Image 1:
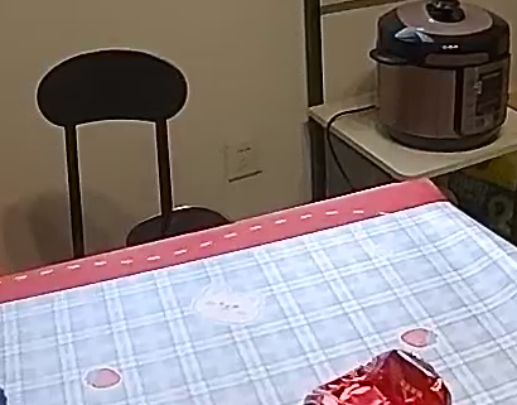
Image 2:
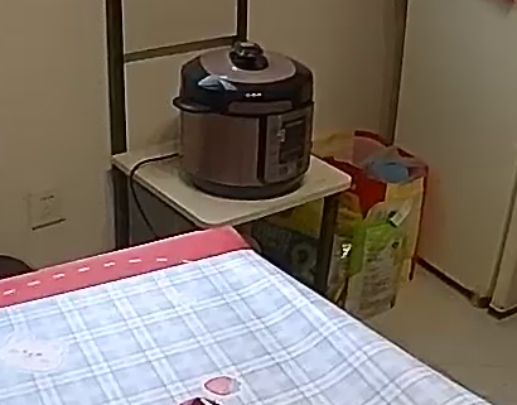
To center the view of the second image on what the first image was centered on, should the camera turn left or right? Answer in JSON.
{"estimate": "left"}
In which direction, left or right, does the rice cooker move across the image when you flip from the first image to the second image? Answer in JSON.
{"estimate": "left"}
